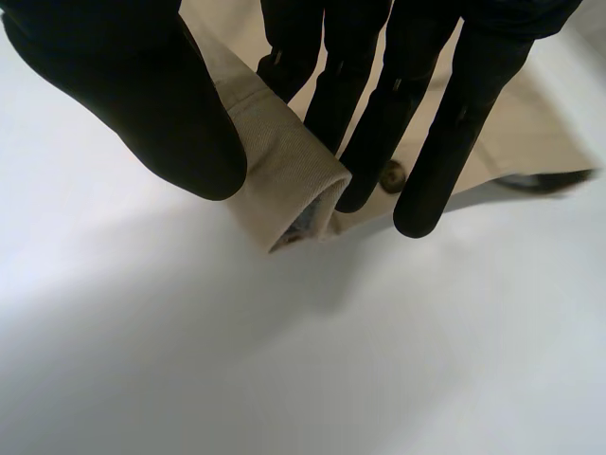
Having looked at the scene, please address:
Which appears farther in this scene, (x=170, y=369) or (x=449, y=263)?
(x=449, y=263)

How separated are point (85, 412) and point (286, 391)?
75 millimetres

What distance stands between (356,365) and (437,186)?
0.315 ft

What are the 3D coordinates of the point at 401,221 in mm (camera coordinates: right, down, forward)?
(37, -1, 136)

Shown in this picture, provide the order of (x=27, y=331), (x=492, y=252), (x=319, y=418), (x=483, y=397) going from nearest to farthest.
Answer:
(x=27, y=331) → (x=319, y=418) → (x=483, y=397) → (x=492, y=252)

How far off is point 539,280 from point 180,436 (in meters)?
0.262

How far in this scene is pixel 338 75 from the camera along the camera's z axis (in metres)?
0.139

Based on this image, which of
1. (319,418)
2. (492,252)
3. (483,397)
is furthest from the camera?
(492,252)

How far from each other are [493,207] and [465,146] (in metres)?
0.191

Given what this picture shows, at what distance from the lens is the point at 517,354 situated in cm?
22.8

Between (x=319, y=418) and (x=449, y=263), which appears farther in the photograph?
(x=449, y=263)

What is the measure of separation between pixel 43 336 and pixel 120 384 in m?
0.032

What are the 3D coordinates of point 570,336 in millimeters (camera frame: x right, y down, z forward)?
(188, 78, 257)

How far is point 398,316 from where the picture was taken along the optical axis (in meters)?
0.202

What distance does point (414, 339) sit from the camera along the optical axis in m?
0.200

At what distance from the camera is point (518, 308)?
0.248 metres

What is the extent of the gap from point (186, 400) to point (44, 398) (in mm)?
47

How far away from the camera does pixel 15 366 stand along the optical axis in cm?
12.6

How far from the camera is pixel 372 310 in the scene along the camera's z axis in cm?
19.7

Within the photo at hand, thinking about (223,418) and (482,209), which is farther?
(482,209)

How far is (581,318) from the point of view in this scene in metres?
0.272

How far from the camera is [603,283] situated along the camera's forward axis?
0.307 metres

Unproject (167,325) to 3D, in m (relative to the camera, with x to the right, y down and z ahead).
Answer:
(-0.054, 0.041, 0.152)
